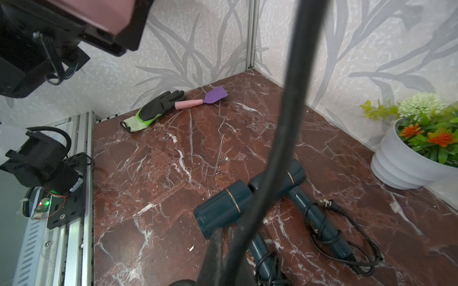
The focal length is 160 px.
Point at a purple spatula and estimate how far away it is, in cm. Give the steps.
Location: (218, 93)
Edges: (176, 109), (225, 91)
Size in pixels = sqrt((225 - 176)^2 + (109 - 91)^2) = 52 px
Actual size ≈ 19.7 cm
Distance = focal length * actual size / size in pixels = 160 * 19.7 / 52 = 60.6 cm
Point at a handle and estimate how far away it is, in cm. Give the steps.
Location: (186, 103)
Edges: (174, 106), (202, 102)
Size in pixels = sqrt((202 - 174)^2 + (106 - 102)^2) = 28 px
Actual size ≈ 10.3 cm
Distance = focal length * actual size / size in pixels = 160 * 10.3 / 28 = 58.9 cm
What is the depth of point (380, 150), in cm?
37.3
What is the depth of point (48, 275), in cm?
30.5
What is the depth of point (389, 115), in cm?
38.0
